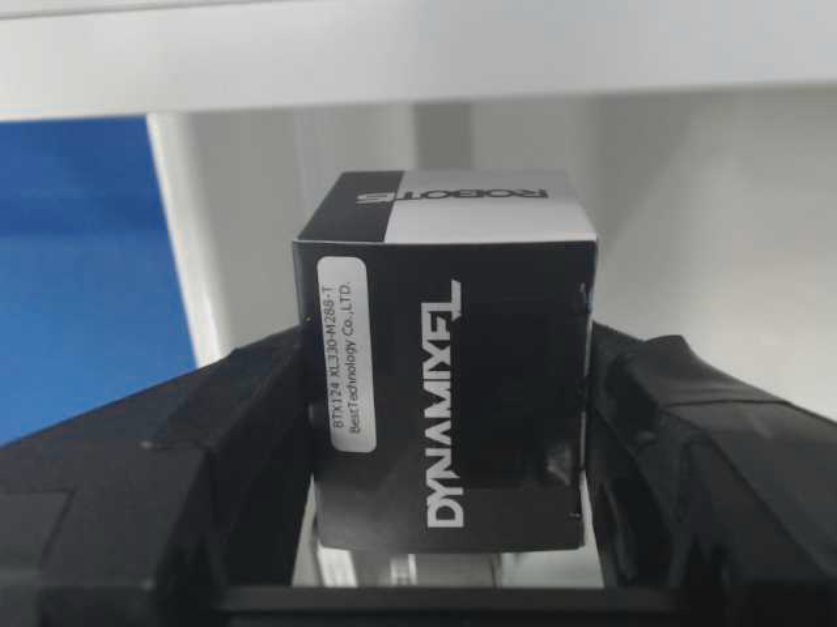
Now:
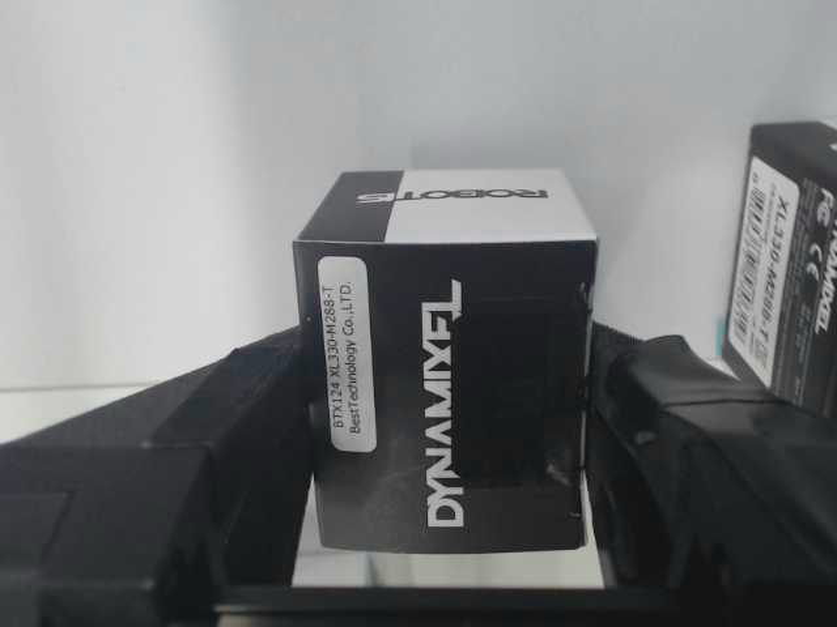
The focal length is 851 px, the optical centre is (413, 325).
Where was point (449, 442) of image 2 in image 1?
moved
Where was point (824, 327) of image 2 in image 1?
out of view
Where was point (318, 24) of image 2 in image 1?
out of view
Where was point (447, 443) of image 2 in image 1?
moved
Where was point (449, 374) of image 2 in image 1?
moved
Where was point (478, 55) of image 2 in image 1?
out of view
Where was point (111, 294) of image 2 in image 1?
out of view
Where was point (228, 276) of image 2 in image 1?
out of view
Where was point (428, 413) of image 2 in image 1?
moved
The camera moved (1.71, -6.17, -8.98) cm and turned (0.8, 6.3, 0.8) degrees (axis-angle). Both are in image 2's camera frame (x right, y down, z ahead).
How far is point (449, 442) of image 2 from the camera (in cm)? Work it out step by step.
Same point in image 1: it moved, so can't triangulate
Estimated depth: about 14.1 cm
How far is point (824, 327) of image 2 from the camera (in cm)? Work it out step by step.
Same point in image 1: out of view, so can't triangulate
Estimated depth: about 16.2 cm
